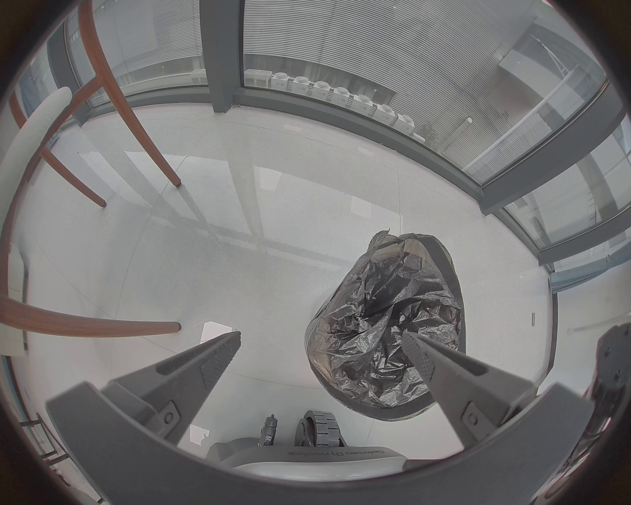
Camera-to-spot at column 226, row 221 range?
42.4 cm.

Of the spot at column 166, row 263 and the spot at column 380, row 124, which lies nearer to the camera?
The spot at column 166, row 263.

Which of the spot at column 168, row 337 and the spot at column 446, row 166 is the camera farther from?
The spot at column 446, row 166.

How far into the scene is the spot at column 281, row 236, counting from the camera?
44.6 cm.

